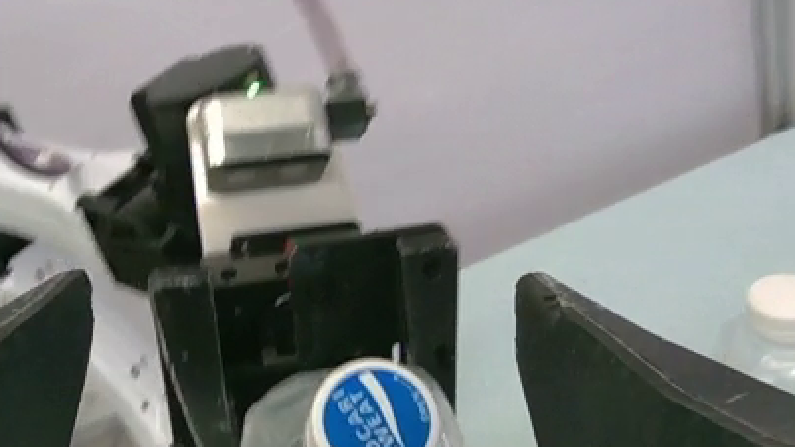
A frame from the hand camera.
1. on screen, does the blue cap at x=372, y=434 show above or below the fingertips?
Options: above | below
below
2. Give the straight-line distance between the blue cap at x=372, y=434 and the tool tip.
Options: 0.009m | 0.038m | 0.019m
0.038m
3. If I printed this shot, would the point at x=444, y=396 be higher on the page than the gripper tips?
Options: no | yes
no
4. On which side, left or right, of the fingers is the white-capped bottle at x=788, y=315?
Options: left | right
right
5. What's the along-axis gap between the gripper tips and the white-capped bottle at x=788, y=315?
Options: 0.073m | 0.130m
0.130m
